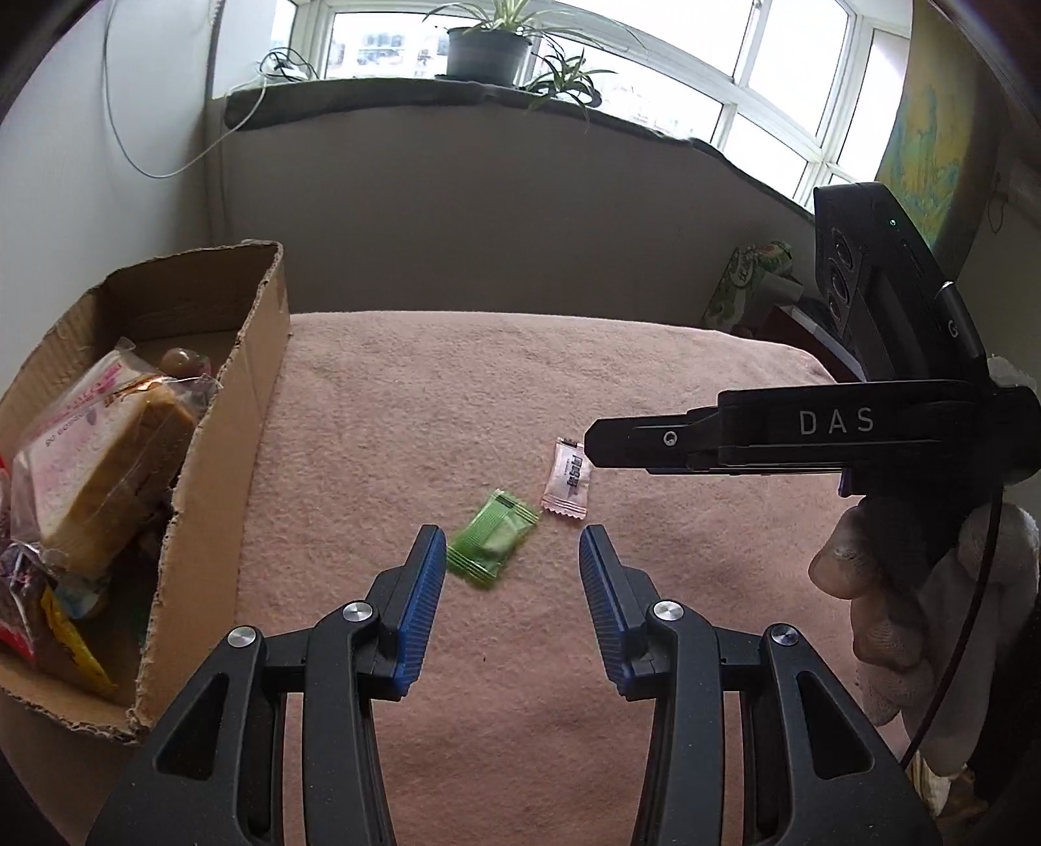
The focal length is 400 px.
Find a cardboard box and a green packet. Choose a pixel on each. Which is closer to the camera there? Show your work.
Cardboard box: at (218, 304), depth ≈ 21.0 cm
Green packet: at (482, 547), depth ≈ 16.3 cm
Depths: 16.3 < 21.0
Answer: green packet
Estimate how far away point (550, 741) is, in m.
0.113
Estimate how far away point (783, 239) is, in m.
0.789
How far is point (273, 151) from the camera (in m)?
0.433
